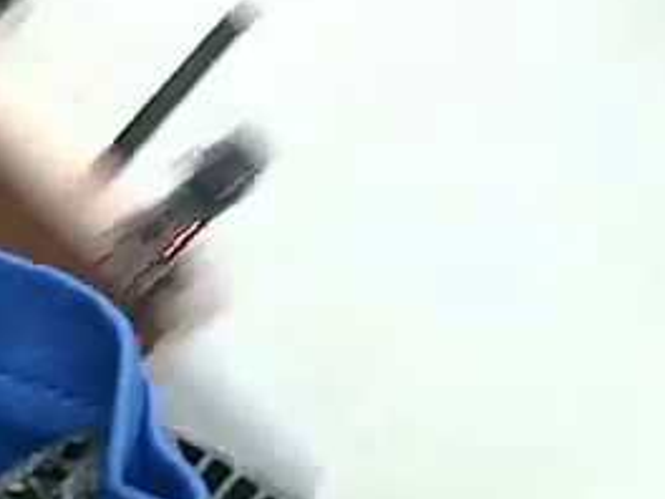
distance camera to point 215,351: 6.4 feet
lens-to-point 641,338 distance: 5.9 feet
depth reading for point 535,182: 6.4 feet
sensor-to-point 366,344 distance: 6.3 feet
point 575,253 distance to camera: 6.3 feet
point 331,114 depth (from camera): 6.5 feet
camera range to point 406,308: 6.3 feet
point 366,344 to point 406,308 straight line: 0.3 feet
